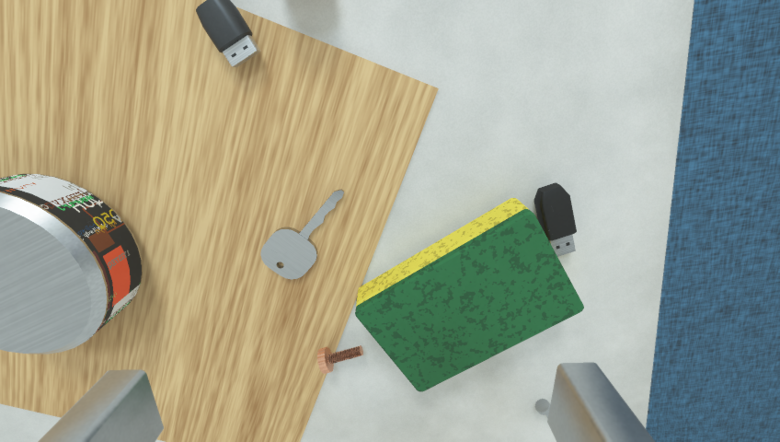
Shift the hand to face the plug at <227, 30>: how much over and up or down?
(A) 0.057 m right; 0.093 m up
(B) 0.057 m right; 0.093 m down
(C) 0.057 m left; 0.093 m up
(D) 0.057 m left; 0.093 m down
C
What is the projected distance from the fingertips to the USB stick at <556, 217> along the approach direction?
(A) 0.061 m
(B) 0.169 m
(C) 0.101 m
C
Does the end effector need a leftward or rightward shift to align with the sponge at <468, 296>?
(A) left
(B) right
B
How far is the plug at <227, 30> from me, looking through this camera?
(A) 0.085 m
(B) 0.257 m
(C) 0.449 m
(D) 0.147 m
D
